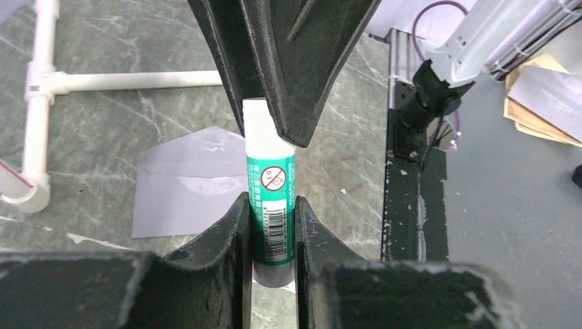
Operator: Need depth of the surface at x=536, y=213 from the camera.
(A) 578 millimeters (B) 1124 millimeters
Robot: (A) 578 millimeters
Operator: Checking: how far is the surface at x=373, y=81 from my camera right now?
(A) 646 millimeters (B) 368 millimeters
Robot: (A) 646 millimeters
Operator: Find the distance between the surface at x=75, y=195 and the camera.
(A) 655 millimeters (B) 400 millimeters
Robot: (B) 400 millimeters
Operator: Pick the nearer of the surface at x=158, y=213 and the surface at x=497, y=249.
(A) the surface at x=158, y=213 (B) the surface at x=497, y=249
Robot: (A) the surface at x=158, y=213
